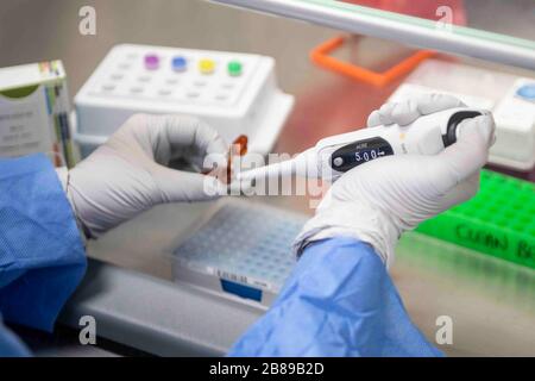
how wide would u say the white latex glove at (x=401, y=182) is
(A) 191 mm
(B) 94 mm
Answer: B
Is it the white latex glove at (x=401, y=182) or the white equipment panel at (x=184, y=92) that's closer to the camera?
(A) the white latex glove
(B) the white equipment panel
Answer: A
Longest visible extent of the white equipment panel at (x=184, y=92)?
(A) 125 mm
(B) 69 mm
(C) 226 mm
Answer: C
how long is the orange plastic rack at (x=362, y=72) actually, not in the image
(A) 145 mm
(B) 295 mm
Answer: A
